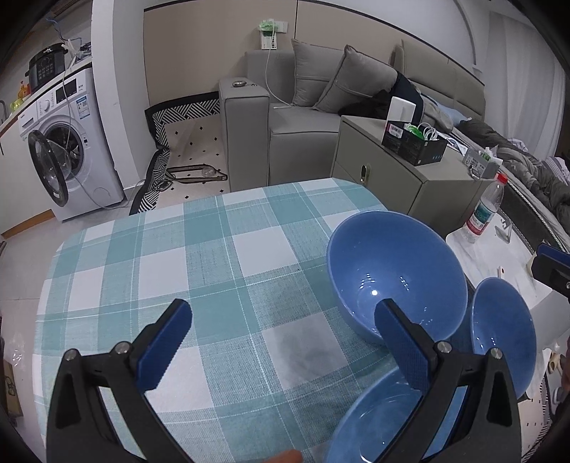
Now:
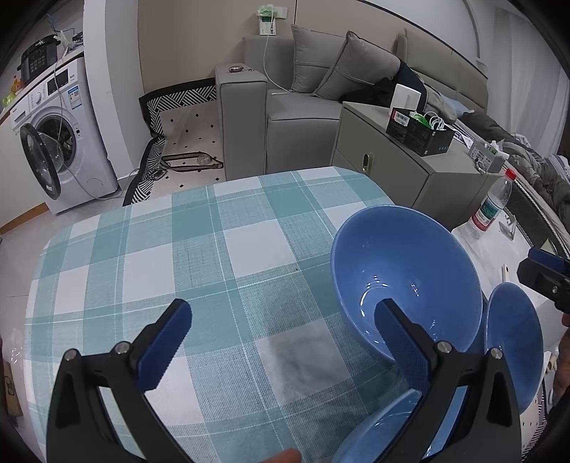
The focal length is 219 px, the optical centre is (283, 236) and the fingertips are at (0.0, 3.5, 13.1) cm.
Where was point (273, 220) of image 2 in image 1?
[276, 227]
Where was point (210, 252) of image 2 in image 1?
[220, 255]
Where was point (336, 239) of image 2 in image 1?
[331, 241]
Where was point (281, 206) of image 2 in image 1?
[284, 214]
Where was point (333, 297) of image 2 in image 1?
[332, 294]
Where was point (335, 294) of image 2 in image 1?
[334, 290]
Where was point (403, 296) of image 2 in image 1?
[396, 292]
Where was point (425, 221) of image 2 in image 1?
[413, 224]
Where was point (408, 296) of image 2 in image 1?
[401, 292]
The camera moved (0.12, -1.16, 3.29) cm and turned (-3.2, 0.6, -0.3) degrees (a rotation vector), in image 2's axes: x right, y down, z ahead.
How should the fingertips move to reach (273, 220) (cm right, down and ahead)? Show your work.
Match in image 1: (276, 227)
Lens distortion: small
Without the rotation = (276, 227) rotated by (3.2, -0.6, 0.3) degrees = (274, 215)
Disparity in y = 215 - 220 = -5 px, too small to triangulate
Estimated depth ≈ 30.4 cm
Right of the camera = (x - centre x) * depth / focal length = (273 - 283) * 30.4 / 219 = -1.4 cm
Down from the camera = (y - centre y) * depth / focal length = (220 - 236) * 30.4 / 219 = -2.2 cm
Offset = (right, down, depth) - fingertips = (-1.4, -2.2, 30.4) - (0.0, 3.5, 13.1) = (-1.4, -5.7, 17.3) cm
Between the fingers? no
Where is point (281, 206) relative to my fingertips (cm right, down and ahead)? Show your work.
Match in image 1: (284, 214)
Lens distortion: small
Without the rotation = (284, 214) rotated by (3.2, -0.6, 0.3) degrees = (282, 202)
Disparity in y = 202 - 206 = -4 px, too small to triangulate
Estimated depth ≈ 32.4 cm
Right of the camera = (x - centre x) * depth / focal length = (281 - 283) * 32.4 / 219 = -0.3 cm
Down from the camera = (y - centre y) * depth / focal length = (206 - 236) * 32.4 / 219 = -4.4 cm
Offset = (right, down, depth) - fingertips = (-0.3, -4.4, 32.4) - (0.0, 3.5, 13.1) = (-0.3, -7.9, 19.3) cm
Between the fingers? no
